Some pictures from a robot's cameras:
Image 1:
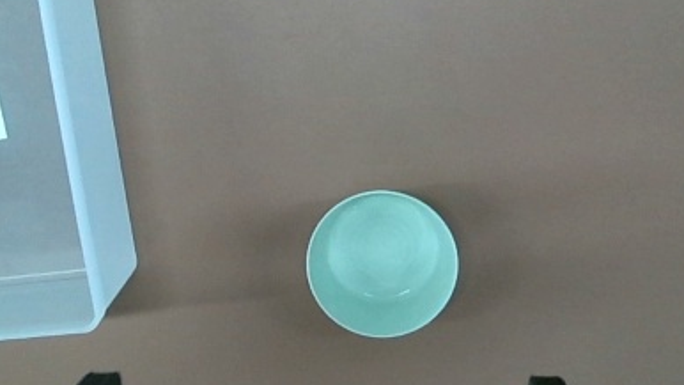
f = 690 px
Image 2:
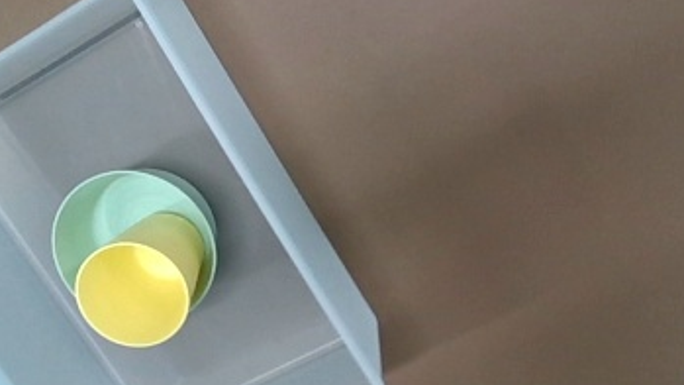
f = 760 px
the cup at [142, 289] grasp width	95 millimeters.
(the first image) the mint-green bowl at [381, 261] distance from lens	586 millimeters.
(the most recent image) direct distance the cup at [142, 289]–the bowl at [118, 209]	92 millimeters.
